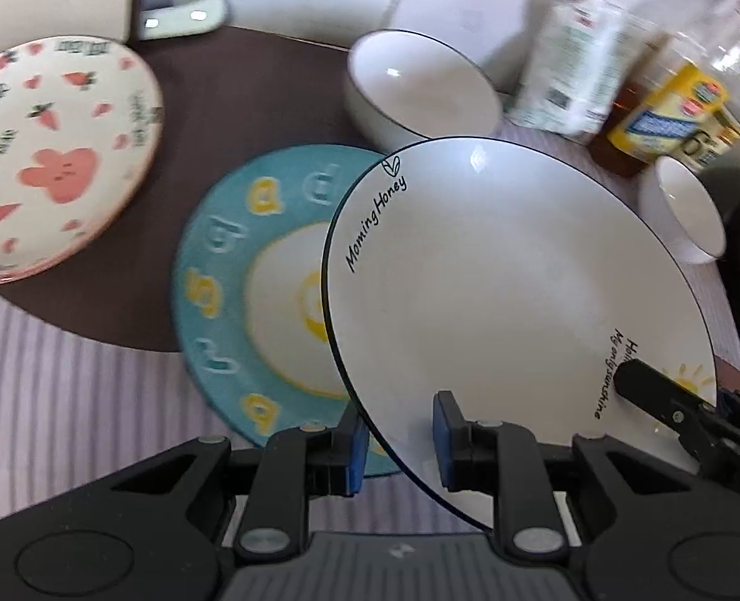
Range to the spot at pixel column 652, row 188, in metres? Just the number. 0.372
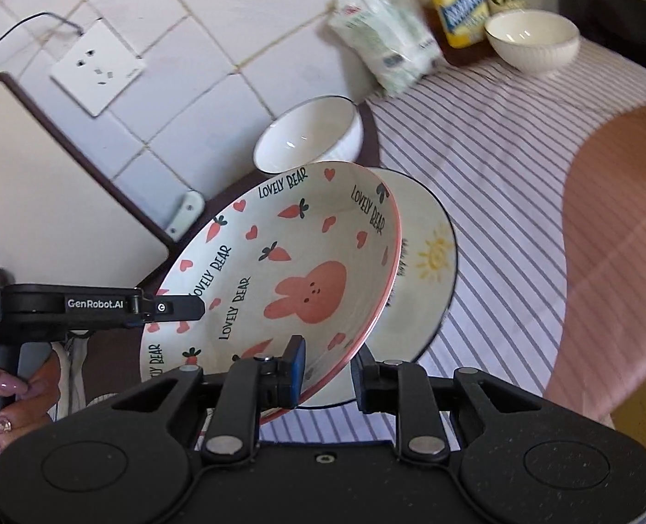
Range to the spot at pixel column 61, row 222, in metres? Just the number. 0.351
